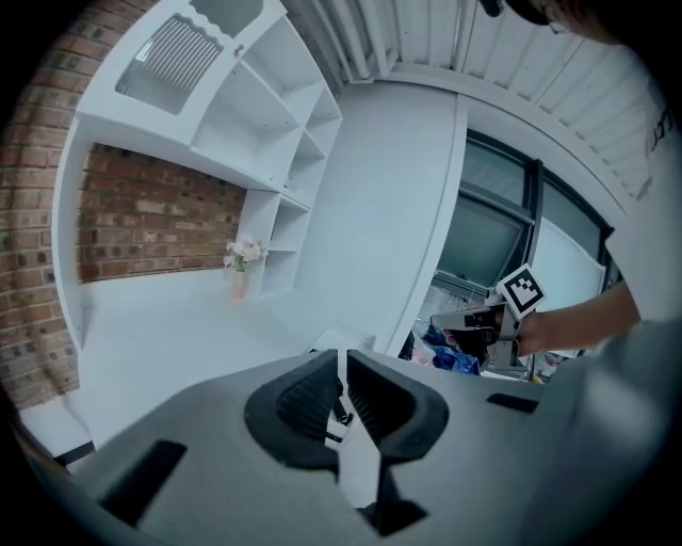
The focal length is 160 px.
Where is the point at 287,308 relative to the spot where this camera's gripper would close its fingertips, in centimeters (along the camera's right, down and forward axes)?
(-26.6, 11.7, 63.3)

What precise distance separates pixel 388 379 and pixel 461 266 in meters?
1.764

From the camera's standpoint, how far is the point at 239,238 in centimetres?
56.5

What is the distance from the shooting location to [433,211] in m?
0.965

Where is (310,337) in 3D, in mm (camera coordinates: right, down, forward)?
(-115, 245, 584)

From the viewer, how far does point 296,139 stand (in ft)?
1.862

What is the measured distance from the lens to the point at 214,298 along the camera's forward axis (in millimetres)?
584

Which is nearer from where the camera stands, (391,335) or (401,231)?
(401,231)

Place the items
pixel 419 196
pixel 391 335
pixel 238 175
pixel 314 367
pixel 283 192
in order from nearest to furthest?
1. pixel 314 367
2. pixel 238 175
3. pixel 283 192
4. pixel 419 196
5. pixel 391 335

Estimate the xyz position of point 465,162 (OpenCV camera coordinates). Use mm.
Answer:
(1247, -1115, 1179)

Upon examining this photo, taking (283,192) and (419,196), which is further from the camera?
(419,196)

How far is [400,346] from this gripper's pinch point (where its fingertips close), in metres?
1.199

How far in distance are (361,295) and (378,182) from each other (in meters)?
0.818

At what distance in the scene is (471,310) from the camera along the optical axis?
20.9 centimetres

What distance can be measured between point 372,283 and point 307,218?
2.012 feet

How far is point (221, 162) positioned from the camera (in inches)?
13.75

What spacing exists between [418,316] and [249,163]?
7.363ft

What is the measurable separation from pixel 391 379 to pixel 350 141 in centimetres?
145.9

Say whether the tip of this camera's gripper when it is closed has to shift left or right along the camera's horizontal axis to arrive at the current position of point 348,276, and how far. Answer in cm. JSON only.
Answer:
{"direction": "right", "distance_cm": 5.1}

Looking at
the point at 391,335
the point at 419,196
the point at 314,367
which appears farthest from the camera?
the point at 391,335

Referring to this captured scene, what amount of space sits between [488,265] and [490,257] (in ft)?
0.258

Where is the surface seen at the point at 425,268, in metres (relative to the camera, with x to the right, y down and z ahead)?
(0.576, -0.036, 1.016)

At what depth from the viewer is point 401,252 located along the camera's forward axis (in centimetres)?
104.8

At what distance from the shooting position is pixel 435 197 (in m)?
0.948

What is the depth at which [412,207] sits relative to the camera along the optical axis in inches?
39.12

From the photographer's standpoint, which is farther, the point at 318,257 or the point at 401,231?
the point at 318,257

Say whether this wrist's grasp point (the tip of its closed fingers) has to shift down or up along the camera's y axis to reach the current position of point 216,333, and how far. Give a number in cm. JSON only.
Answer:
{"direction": "down", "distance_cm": 13.7}
